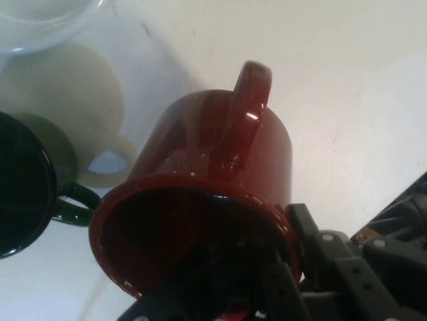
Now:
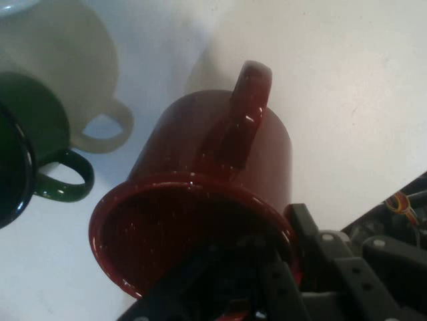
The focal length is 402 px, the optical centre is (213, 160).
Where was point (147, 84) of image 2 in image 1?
[150, 121]
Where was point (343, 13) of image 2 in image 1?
[318, 57]
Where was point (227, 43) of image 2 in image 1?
[221, 84]
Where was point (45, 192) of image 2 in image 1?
[61, 216]
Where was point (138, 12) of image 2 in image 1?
[143, 59]
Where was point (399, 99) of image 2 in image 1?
[371, 129]
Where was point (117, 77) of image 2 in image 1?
[123, 116]
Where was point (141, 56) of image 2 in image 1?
[145, 97]
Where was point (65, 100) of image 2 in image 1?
[73, 139]
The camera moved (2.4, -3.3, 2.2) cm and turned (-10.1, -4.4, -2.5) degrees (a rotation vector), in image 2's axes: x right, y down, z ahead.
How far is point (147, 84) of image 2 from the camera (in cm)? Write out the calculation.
In image 1: (150, 121)
Lens distortion: small
Without the rotation = (150, 121) rotated by (10.1, 4.4, 2.5) degrees = (183, 46)
Parallax in y = 46 - 84 = -38 px
Pixels from centre = 46 - 160 = -114 px
Depth = (focal length * move down - pixels from centre * move ahead) / parallax = (402 * (-3.3) - (-114) * 2.2) / (-38) = (-1326.6 - (-250.8)) / (-38) = -1075.8 / (-38) = 28.3 cm
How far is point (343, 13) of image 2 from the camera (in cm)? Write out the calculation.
In image 1: (318, 57)
Lens distortion: small
Without the rotation = (318, 57) rotated by (10.1, 4.4, 2.5) degrees = (366, -21)
Parallax in y = -21 - 13 = -34 px
Pixels from centre = -21 - 160 = -181 px
Depth = (focal length * move down - pixels from centre * move ahead) / parallax = (402 * (-3.3) - (-181) * 2.2) / (-34) = (-1326.6 - (-398.2)) / (-34) = -928.4 / (-34) = 27.3 cm
